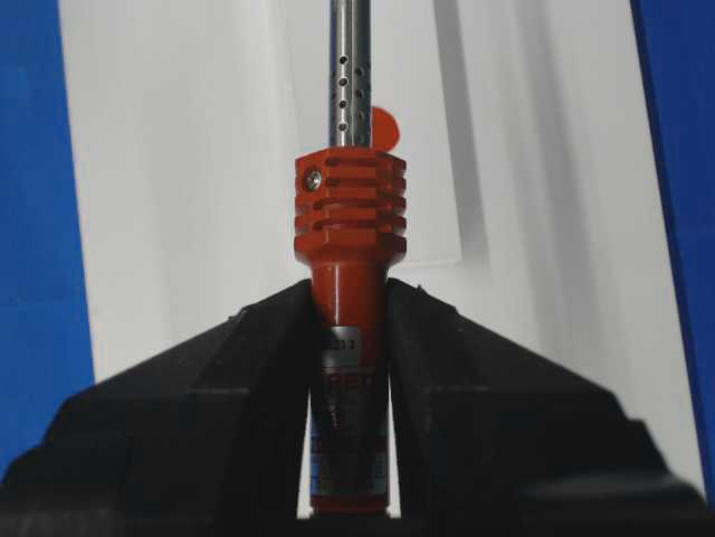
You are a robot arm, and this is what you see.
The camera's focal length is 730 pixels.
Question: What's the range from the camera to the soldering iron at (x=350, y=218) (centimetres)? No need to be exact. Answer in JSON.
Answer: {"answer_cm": 15}

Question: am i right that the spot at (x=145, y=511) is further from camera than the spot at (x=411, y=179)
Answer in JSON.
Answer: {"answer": false}

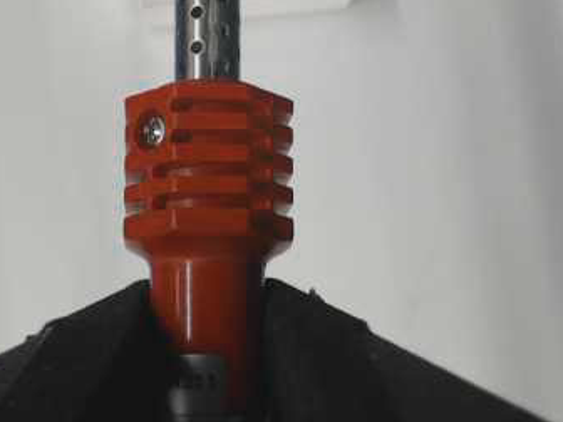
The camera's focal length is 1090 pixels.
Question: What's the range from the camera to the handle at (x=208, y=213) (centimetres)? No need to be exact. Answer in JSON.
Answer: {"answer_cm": 15}

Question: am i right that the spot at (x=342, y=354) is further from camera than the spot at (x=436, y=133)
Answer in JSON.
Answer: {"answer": false}

